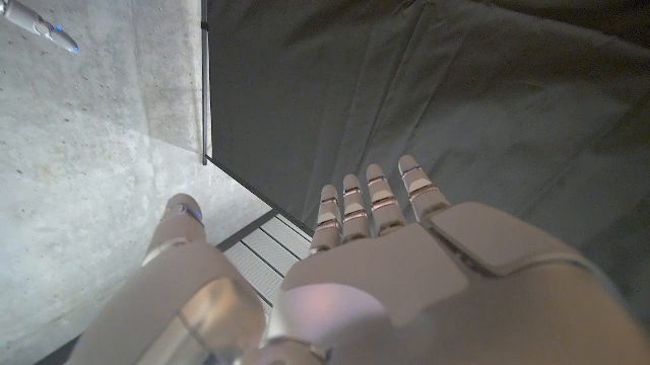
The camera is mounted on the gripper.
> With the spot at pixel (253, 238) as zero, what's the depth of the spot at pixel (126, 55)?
Approximately -87.7 centimetres
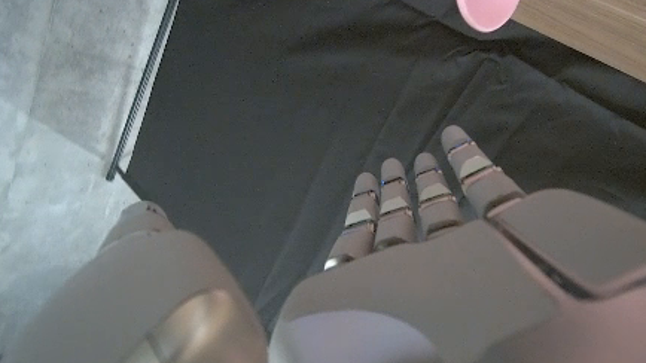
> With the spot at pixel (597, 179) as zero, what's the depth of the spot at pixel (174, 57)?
Approximately 33.8 centimetres
